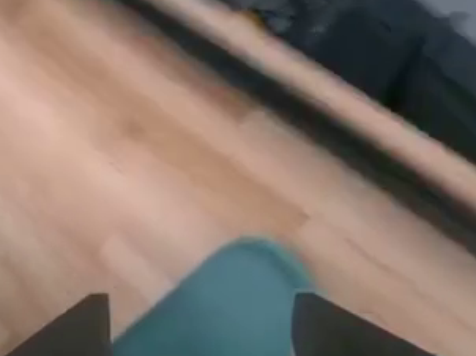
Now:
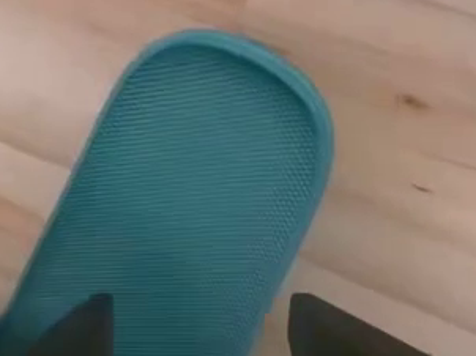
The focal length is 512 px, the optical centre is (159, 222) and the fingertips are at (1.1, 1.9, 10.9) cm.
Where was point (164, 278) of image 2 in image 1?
out of view
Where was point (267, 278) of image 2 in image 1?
out of view
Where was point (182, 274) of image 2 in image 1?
out of view
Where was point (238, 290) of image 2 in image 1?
out of view
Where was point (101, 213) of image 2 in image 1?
[184, 312]
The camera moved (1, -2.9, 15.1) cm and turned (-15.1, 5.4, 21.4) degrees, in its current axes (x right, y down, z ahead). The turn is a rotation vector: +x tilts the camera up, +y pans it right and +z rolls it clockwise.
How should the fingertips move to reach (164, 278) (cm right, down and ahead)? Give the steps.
Match in image 1: out of view, so can't triangulate
Depth by eye ≈ 18.4 cm
Right of the camera = (x - centre x) * depth / focal length = (164 - 159) * 18.4 / 512 = 0.2 cm
Down from the camera = (y - centre y) * depth / focal length = (278 - 222) * 18.4 / 512 = 2.0 cm
Offset = (right, down, depth) - fingertips = (0.2, 2.0, 18.4) - (1.1, 1.9, 10.9) = (-0.9, 0.1, 7.5) cm
If I closed now, would that point be between the fingertips? no
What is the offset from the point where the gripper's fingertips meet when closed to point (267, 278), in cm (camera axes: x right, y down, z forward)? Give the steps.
Match in image 1: out of view, so can't triangulate
Depth by eye ≈ 17.6 cm
Right of the camera = (x - centre x) * depth / focal length = (267 - 159) * 17.6 / 512 = 3.7 cm
Down from the camera = (y - centre y) * depth / focal length = (278 - 222) * 17.6 / 512 = 1.9 cm
Offset = (right, down, depth) - fingertips = (3.7, 1.9, 17.6) - (1.1, 1.9, 10.9) = (2.6, 0.0, 6.7) cm
If I closed now, would that point be between the fingertips? no
